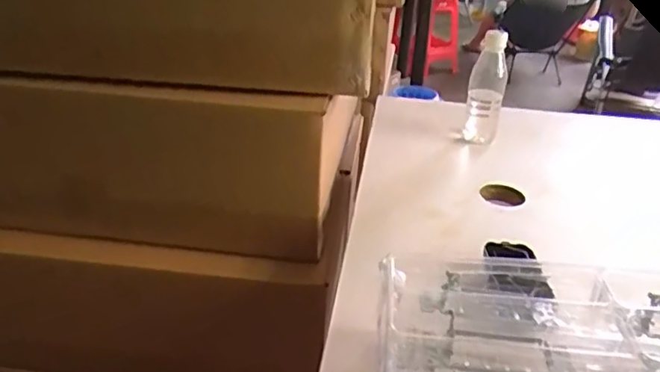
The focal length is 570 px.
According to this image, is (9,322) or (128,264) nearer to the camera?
(128,264)

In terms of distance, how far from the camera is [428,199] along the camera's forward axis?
28.39 inches

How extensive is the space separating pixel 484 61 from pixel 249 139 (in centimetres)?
35.3

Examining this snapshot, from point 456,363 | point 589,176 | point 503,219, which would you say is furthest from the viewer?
point 589,176

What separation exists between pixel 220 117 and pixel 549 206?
0.426 metres

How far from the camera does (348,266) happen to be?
0.591m

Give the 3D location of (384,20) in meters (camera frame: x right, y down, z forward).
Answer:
(0.105, -0.322, 1.100)

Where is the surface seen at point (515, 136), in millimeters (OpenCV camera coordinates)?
(291, -78, 885)

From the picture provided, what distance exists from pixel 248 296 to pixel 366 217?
0.214 metres

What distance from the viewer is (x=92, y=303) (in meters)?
0.811

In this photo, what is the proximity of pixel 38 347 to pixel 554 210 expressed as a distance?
2.590 ft

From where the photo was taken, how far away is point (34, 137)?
87.9 cm

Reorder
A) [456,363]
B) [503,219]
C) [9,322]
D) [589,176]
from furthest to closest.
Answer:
[9,322] > [589,176] > [503,219] > [456,363]

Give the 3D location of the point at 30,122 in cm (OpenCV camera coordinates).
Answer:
(-44.3, -9.3, 83.7)

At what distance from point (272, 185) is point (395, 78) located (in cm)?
156.3

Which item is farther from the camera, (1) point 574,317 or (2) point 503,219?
(2) point 503,219

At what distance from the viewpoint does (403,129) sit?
0.905 metres

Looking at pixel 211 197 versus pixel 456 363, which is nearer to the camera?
pixel 456 363

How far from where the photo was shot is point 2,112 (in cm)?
80.4

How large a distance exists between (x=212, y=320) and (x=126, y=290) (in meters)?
0.126

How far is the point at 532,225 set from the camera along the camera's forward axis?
69.1cm

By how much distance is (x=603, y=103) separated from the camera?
243.3 cm

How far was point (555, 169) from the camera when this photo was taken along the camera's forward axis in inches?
31.56
